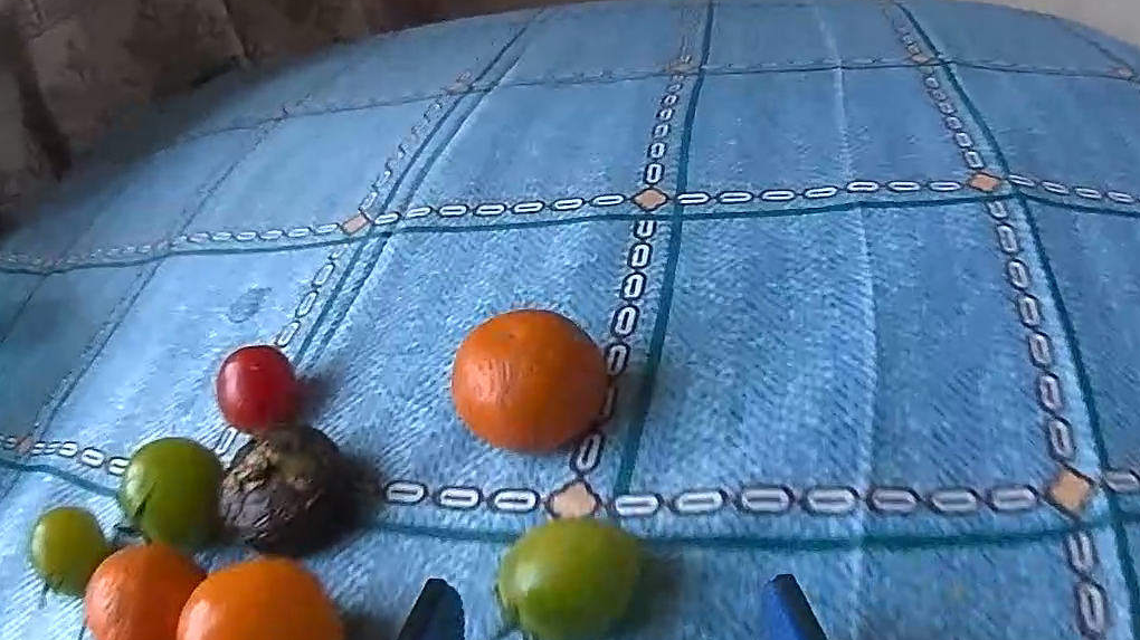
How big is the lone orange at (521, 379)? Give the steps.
Real size ≈ 4.2 cm
Edges: (451, 365), (611, 397)
Apparent size = √((611 − 451)² + (397 − 365)²) = 163 px
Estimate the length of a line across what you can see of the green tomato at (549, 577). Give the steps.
Real size ≈ 3.1 cm
Edges: (497, 566), (640, 596)
Apparent size = √((640 − 497)² + (596 − 566)²) = 146 px
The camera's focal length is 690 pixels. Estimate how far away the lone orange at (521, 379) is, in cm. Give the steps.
Distance from the camera = focal length × real size / apparent size = 690 × 4.2 / 163 = 17.8 cm
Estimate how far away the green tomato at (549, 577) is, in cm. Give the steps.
Distance from the camera = focal length × real size / apparent size = 690 × 3.1 / 146 = 14.7 cm
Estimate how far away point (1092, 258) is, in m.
0.191
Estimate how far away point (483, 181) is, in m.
0.276
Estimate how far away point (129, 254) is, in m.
0.304
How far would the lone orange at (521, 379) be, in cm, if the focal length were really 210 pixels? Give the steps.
Distance from the camera = focal length × real size / apparent size = 210 × 4.2 / 163 = 5.4 cm
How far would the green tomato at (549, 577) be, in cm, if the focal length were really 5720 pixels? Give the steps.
Distance from the camera = focal length × real size / apparent size = 5720 × 3.1 / 146 = 121.5 cm
